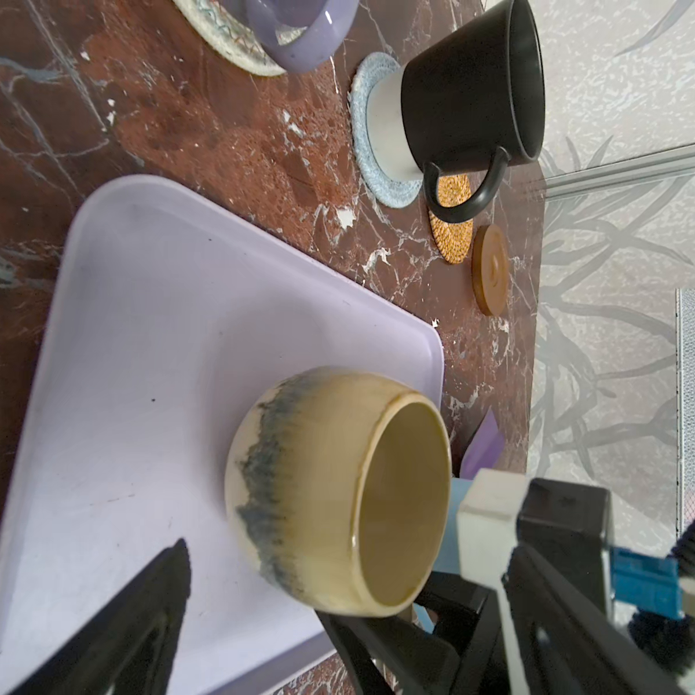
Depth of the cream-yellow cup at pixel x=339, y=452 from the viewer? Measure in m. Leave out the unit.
0.146
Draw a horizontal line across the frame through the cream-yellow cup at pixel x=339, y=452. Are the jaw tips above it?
no
